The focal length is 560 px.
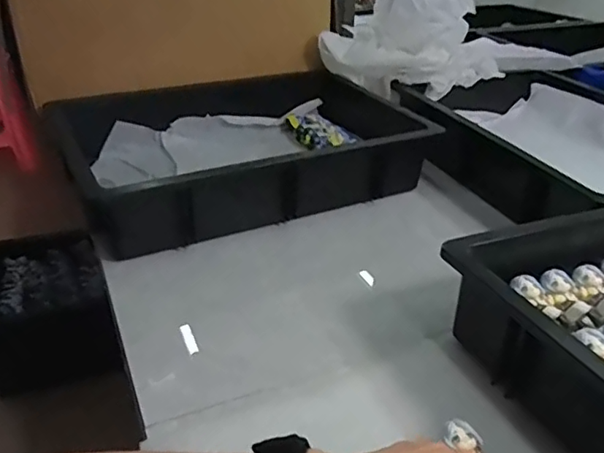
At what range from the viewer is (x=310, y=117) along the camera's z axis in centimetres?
90.8

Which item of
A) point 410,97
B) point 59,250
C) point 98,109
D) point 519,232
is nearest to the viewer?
point 519,232

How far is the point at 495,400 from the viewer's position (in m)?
0.442

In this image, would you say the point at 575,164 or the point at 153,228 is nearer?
the point at 153,228

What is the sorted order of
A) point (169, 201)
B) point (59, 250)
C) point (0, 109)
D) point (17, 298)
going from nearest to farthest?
point (169, 201)
point (17, 298)
point (59, 250)
point (0, 109)

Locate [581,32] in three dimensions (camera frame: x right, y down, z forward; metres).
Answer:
(0.664, -0.461, 1.333)

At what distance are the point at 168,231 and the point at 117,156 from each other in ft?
0.881

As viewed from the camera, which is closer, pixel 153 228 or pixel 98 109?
pixel 153 228

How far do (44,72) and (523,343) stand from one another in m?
0.870

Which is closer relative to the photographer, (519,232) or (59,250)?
(519,232)

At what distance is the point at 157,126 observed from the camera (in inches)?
32.40

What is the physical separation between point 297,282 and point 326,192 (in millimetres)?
132

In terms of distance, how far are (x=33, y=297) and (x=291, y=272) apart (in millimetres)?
1079

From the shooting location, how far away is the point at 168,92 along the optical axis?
805 mm

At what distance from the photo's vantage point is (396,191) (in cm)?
75.7

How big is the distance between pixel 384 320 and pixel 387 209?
0.226 metres

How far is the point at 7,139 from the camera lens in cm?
247.4

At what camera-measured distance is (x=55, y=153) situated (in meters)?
0.780

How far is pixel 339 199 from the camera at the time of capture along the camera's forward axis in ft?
2.335

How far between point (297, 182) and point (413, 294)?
0.608 ft

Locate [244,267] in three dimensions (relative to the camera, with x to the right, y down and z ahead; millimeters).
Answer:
(-62, 44, 604)

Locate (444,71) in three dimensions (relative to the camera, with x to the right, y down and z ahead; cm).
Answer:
(22.2, -24.1, 87.5)

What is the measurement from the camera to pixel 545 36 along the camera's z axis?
1344 mm
